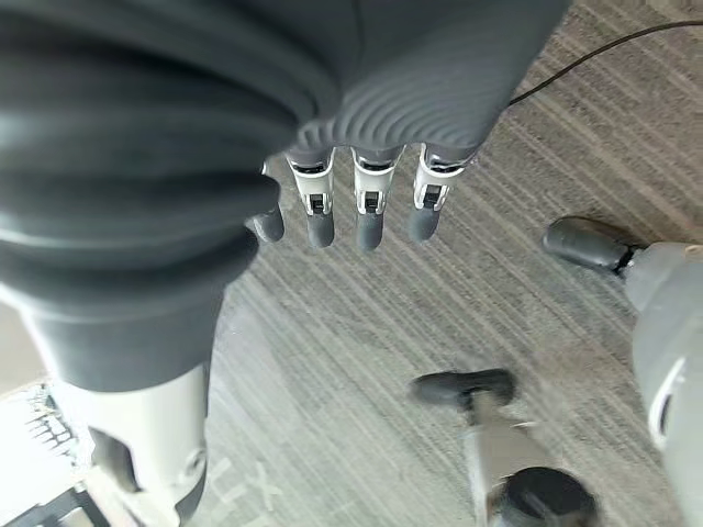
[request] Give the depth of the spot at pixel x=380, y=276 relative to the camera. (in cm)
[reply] 72.8 cm
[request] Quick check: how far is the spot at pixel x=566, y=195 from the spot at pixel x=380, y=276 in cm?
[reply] 34.6 cm
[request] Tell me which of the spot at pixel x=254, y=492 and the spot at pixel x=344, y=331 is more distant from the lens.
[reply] the spot at pixel x=254, y=492
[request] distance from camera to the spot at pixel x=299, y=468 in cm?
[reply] 110.4 cm
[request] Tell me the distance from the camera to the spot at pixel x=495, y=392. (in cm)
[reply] 54.0 cm
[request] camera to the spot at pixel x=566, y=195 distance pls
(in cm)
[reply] 53.5 cm
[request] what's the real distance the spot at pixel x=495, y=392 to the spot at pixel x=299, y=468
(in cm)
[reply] 79.0 cm
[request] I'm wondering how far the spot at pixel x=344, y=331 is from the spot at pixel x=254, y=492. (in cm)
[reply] 89.8 cm
